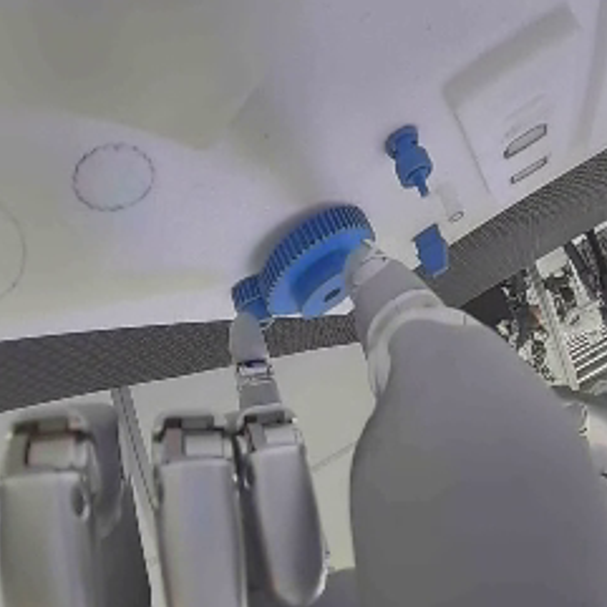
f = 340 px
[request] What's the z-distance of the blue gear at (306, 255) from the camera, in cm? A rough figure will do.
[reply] 16 centimetres.
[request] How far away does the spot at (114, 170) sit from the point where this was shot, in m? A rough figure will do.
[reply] 0.09 metres.
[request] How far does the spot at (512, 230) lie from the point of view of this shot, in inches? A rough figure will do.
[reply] 12 inches.
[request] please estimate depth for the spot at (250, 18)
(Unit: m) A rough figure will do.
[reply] 0.07 metres.
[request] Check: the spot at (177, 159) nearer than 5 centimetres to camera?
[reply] Nope.
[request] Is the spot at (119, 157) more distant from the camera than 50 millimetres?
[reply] Yep.
